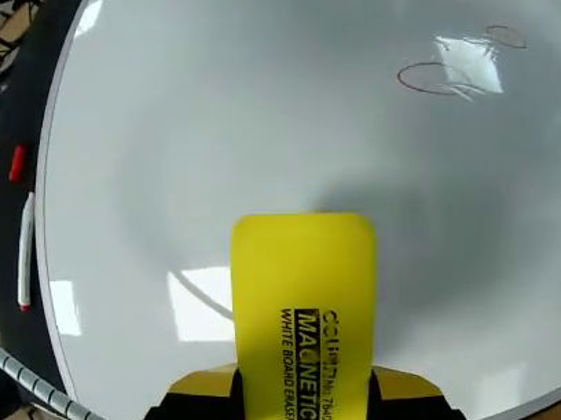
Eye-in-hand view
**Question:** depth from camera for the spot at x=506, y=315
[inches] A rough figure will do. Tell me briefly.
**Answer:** The camera is separated from the spot at x=506, y=315 by 6 inches.

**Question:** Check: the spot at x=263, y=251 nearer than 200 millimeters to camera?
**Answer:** Yes

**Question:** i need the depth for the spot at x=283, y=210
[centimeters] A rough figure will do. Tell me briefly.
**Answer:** The range from the camera to the spot at x=283, y=210 is 18 centimeters.

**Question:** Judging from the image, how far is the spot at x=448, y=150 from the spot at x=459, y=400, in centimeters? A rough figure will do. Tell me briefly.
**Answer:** The straight-line distance between the spot at x=448, y=150 and the spot at x=459, y=400 is 18 centimeters.

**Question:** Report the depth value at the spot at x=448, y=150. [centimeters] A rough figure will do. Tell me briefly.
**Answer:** The distance from the camera to the spot at x=448, y=150 is 17 centimeters.

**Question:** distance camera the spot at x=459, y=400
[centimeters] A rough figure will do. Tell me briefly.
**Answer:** The spot at x=459, y=400 lies at roughly 15 centimeters from the camera.

